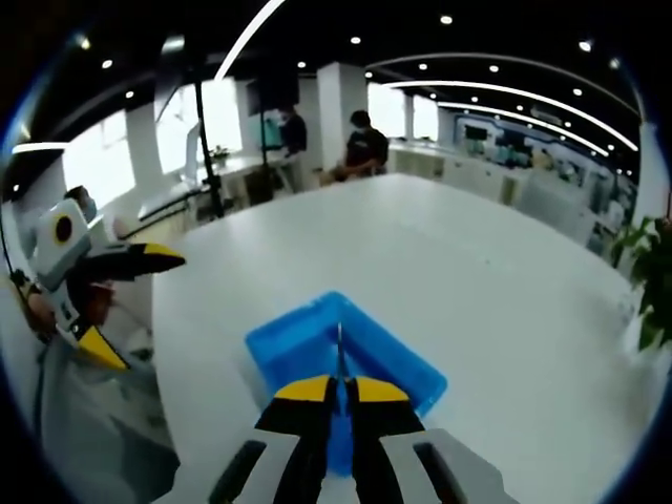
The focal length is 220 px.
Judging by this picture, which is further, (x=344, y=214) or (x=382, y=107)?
(x=382, y=107)

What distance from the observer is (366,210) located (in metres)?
0.63

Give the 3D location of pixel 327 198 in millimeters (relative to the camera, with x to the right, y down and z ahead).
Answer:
(-40, -234, 729)

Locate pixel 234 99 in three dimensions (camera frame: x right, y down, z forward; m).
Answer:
(-1.799, -2.916, 2.696)

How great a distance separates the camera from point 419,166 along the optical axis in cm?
283.3

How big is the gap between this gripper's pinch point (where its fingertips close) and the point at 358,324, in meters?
0.12

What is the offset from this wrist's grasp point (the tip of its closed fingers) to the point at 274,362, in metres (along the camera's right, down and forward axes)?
(-0.079, 0.050, 0.111)

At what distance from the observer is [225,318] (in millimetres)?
299

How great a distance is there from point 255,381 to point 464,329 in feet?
0.91

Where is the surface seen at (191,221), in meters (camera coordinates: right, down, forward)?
(-1.537, -0.490, 1.919)

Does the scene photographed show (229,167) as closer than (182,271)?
No

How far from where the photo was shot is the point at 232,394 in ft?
0.66

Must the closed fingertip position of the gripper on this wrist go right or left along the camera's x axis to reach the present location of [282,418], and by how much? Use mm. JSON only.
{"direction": "left", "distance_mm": 23}

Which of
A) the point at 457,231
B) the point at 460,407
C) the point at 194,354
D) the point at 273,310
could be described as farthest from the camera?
the point at 457,231

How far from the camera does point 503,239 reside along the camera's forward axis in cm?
47.6

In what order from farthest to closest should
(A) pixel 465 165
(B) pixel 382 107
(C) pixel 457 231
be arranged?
(B) pixel 382 107, (A) pixel 465 165, (C) pixel 457 231

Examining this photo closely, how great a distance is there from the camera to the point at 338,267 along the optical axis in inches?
15.68

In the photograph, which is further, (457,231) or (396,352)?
(457,231)

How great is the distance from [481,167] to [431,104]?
4.36 m

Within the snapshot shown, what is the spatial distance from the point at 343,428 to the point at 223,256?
0.42 meters

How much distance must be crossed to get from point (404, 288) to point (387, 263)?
0.246 ft

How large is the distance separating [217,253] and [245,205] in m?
2.23

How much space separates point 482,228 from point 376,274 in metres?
0.39

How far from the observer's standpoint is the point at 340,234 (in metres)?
0.50

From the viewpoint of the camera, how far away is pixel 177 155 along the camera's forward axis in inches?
104.12

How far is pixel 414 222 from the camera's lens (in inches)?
21.91

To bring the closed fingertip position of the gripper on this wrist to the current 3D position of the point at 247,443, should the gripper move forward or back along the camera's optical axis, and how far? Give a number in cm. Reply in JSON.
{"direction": "back", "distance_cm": 8.0}
